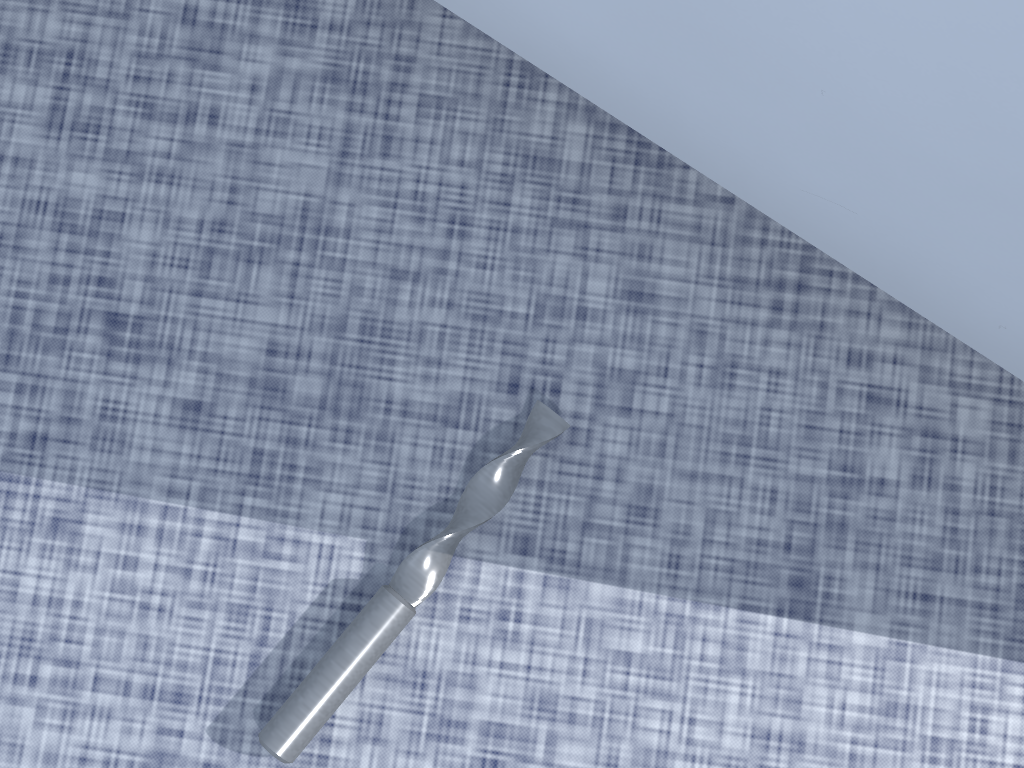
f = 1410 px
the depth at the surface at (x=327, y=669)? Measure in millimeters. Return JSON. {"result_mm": 284}
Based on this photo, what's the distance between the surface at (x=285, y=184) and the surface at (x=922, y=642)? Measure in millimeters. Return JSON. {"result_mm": 167}
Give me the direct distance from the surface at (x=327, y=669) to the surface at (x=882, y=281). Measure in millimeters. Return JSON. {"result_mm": 141}
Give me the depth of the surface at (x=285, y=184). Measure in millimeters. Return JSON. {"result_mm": 309}
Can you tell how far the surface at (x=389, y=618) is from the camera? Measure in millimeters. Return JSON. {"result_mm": 286}
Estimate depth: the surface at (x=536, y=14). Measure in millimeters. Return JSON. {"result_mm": 287}
